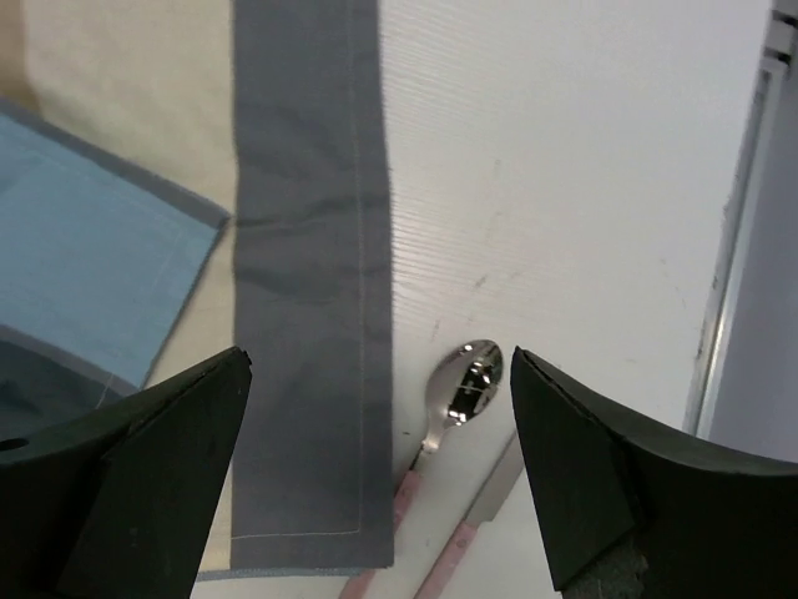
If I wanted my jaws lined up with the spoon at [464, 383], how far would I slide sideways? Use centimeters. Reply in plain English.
4.6 cm to the right, roughly.
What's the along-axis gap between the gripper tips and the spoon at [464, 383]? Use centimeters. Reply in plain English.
About 7.3 cm along the axis.
